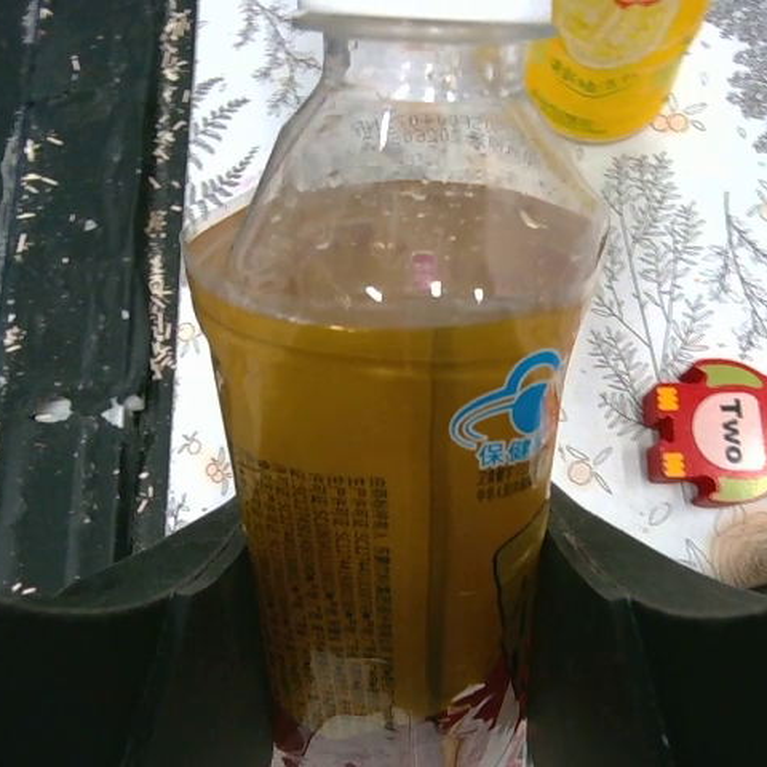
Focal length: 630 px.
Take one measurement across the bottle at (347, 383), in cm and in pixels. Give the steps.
Real size: about 4.3 cm
Endpoints: (218, 383), (561, 383)
Size in pixels = 561 - 218 = 343 px
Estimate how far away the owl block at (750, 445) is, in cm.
23.5
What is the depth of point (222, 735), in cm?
7.8
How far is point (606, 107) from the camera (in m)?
0.26
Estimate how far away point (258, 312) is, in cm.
6.9
